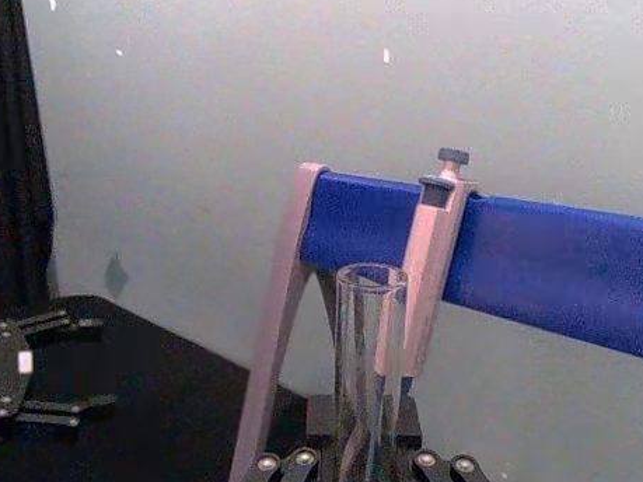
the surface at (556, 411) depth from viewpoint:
425 millimeters
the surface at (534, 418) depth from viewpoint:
438 millimeters
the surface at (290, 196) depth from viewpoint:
413 millimeters
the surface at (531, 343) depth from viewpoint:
431 millimeters
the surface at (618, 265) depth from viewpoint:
271 millimeters
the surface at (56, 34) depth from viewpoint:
842 millimeters
